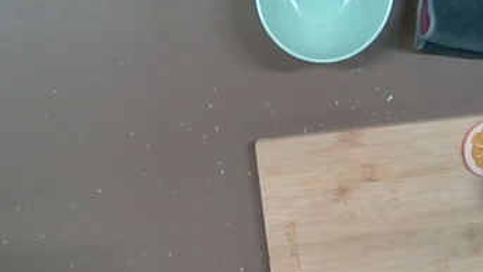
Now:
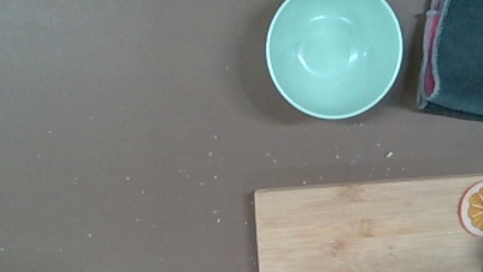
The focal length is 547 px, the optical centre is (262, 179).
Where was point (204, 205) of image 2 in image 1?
[208, 156]
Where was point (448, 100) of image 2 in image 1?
[445, 38]
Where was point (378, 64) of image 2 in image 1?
[371, 4]
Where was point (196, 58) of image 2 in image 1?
[191, 10]
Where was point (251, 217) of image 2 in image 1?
[254, 167]
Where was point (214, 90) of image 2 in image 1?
[211, 42]
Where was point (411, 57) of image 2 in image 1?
out of view
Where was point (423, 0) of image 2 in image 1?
out of view
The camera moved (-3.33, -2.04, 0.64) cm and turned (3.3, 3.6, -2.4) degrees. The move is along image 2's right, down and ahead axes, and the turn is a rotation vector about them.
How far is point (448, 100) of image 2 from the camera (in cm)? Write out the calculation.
In image 1: (445, 38)
Lens distortion: small
Without the rotation = (445, 38) rotated by (-3.3, -3.6, 2.4) degrees = (410, 80)
Shift in x = 410 - 448 = -38 px
Pixels from centre = 410 - 262 = 148 px
Depth = (focal length * move right - pixels from centre * move ahead) / shift = (547 * (-3.33) - 148 * 0.64) / (-38) = (-1821.51 - 94.72) / (-38) = -1916.23 / (-38) = 50.4 cm
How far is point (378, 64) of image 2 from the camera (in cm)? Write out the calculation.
In image 1: (371, 4)
Lens distortion: small
Without the rotation = (371, 4) rotated by (-3.3, -3.6, 2.4) degrees = (341, 44)
Shift in x = 341 - 378 = -37 px
Pixels from centre = 341 - 262 = 79 px
Depth = (focal length * move right - pixels from centre * move ahead) / shift = (547 * (-3.33) - 79 * 0.64) / (-37) = (-1821.51 - 50.56) / (-37) = -1872.07 / (-37) = 50.6 cm
